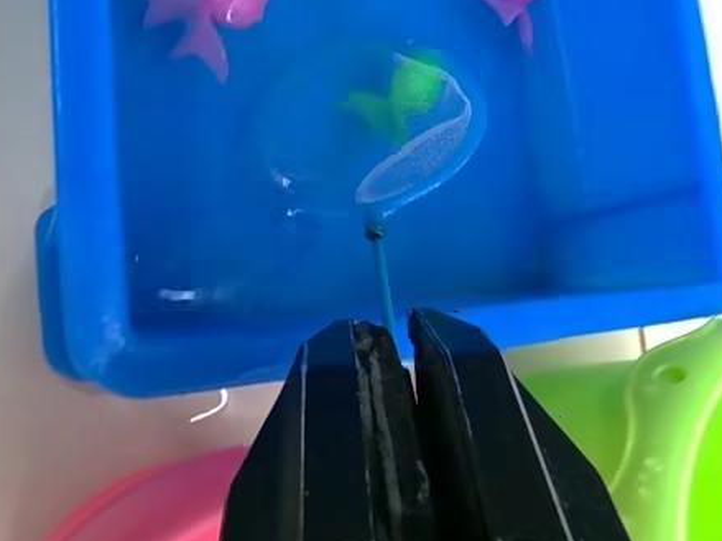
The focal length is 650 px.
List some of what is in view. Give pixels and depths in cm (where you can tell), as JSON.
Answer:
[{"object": "green fish", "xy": [402, 92], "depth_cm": 21.1}, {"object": "net", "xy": [390, 137]}]

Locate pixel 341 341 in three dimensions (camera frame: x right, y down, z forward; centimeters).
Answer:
(-0.2, 0.9, 8.1)

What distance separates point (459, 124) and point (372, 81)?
5.1 centimetres

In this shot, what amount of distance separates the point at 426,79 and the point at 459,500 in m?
0.176

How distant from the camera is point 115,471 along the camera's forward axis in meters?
0.172

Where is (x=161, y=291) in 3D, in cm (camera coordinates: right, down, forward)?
(-5.6, 0.6, 18.0)

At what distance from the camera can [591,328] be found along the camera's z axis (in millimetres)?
184

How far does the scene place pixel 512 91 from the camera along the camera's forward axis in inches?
9.74

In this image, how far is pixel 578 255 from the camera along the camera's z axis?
24.1 centimetres

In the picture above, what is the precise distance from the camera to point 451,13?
0.780 ft

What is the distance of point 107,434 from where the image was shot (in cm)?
17.2

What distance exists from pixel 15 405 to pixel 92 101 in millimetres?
91

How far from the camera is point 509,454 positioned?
6.2cm

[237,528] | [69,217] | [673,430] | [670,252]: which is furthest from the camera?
[670,252]

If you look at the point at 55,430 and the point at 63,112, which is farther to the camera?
the point at 55,430

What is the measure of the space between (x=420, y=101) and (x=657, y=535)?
141 millimetres

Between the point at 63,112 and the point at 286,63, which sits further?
the point at 286,63

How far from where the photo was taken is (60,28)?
4.58 inches
